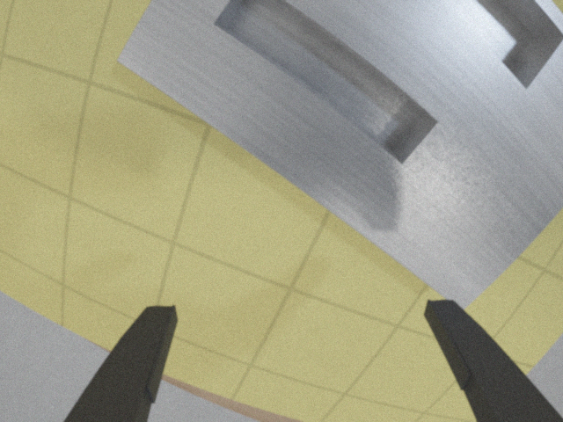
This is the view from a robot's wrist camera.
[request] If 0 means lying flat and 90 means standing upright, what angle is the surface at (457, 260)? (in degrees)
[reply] 0
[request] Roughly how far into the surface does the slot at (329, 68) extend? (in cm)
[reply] 1.8
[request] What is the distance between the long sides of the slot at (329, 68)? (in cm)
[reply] 1.9
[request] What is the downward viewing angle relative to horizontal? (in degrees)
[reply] 66
